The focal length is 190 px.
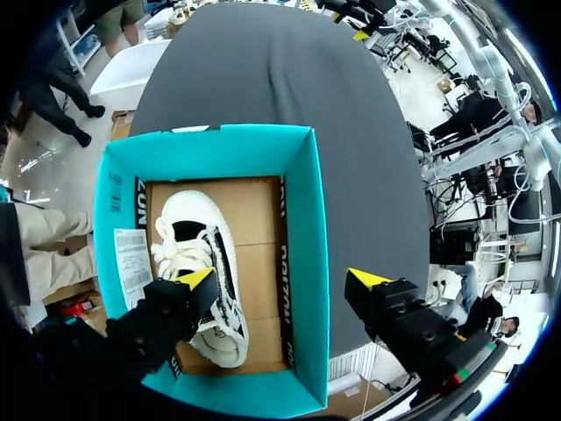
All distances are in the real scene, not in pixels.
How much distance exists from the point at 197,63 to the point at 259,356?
25.25 inches

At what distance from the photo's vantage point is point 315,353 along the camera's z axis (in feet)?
0.566

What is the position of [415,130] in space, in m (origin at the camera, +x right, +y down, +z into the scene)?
(0.977, -0.567, 1.023)

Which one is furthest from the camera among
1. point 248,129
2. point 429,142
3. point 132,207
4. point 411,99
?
point 411,99

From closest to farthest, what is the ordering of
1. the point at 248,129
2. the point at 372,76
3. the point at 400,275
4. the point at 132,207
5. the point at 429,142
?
the point at 248,129
the point at 132,207
the point at 400,275
the point at 372,76
the point at 429,142

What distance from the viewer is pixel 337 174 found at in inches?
13.43

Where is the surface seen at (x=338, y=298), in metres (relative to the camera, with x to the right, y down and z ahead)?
(0.107, 0.174, 0.311)

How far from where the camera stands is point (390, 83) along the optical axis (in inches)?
64.38

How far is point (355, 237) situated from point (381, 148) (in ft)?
0.736

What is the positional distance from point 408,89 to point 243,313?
9.848 feet

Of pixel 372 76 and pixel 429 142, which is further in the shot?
pixel 429 142

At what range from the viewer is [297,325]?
0.746 ft

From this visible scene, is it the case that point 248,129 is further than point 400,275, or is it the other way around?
point 400,275

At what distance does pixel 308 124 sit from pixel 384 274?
35.4 centimetres

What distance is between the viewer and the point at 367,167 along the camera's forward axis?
0.362 metres

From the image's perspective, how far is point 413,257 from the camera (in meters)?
0.367

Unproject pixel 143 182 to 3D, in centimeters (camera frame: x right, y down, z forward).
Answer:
(-20.8, -3.6, 21.9)

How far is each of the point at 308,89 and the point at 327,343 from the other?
462mm

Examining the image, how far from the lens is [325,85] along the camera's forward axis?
372mm

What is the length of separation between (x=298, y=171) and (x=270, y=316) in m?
0.237

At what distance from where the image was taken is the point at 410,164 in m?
0.403

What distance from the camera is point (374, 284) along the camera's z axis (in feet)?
0.263

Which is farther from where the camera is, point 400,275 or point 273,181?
point 400,275
